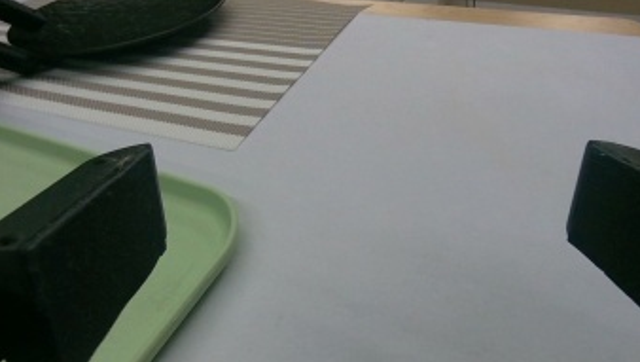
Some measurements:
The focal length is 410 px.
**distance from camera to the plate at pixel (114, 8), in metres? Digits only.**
0.460

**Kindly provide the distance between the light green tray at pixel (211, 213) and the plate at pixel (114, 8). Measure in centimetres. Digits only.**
36.8

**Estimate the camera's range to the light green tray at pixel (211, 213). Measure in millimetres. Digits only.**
213

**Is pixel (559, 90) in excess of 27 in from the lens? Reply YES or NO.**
NO.

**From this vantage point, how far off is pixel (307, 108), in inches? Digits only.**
11.4

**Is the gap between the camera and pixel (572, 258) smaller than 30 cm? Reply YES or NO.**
YES.

